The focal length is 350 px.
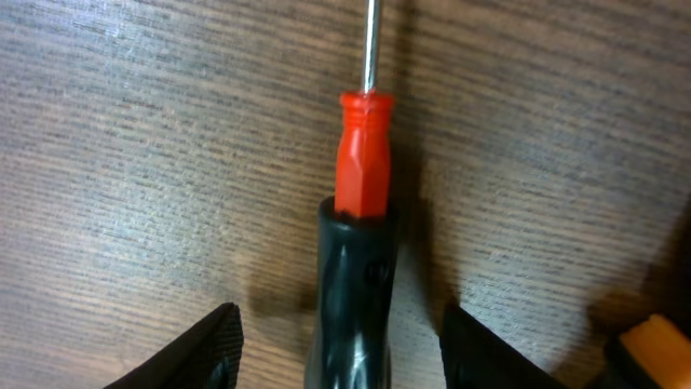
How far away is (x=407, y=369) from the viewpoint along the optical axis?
106 mm

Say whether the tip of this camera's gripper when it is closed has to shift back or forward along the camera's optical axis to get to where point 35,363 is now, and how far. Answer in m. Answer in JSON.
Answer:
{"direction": "forward", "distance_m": 0.026}

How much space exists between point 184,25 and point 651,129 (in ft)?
0.33

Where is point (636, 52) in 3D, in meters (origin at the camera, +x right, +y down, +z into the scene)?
(0.058, -0.028, 0.068)

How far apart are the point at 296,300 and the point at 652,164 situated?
9.2 cm

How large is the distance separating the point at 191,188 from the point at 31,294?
70 millimetres

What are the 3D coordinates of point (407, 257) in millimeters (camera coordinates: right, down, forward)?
(17, 17, 91)

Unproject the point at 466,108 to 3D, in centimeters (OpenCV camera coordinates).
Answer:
(2.7, -1.8, 7.5)

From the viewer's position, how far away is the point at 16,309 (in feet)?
0.36

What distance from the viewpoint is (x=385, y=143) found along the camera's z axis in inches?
2.73

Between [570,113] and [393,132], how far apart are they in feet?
0.12

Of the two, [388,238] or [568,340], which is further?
[568,340]

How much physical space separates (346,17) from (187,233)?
6.7 cm

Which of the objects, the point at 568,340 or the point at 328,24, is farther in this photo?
the point at 568,340

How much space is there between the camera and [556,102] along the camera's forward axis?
7.3 cm

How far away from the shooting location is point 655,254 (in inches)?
3.34

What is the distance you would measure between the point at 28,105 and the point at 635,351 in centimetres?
15.8

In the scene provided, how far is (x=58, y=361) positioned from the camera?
119 mm

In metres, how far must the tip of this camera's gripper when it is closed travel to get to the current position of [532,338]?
0.05

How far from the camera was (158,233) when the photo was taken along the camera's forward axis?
95mm

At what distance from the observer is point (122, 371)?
0.12 meters

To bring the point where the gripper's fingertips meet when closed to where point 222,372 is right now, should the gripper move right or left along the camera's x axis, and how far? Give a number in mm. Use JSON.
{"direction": "left", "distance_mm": 28}

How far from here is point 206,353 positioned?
7.2 centimetres

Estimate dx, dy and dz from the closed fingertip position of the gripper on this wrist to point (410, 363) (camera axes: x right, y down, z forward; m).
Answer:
(0.021, 0.017, 0.011)
